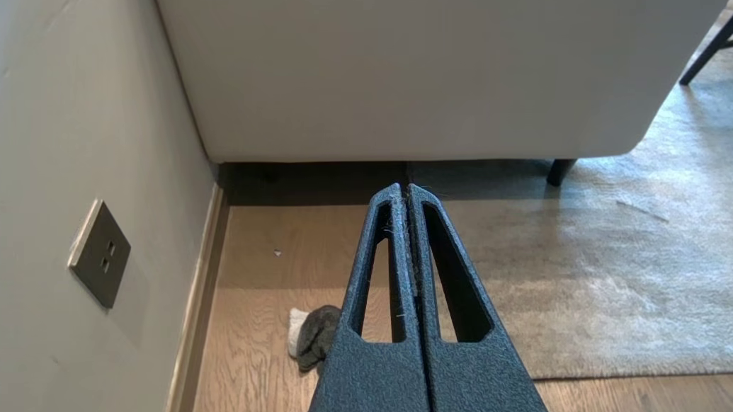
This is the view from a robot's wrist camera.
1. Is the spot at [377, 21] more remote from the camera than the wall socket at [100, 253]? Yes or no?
yes
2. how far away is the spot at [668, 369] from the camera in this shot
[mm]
784 mm
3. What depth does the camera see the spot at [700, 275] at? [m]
0.914 m
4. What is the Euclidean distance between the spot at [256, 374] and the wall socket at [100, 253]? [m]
0.387 m
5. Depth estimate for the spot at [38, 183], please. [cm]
38.3 cm
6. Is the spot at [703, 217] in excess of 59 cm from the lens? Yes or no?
yes
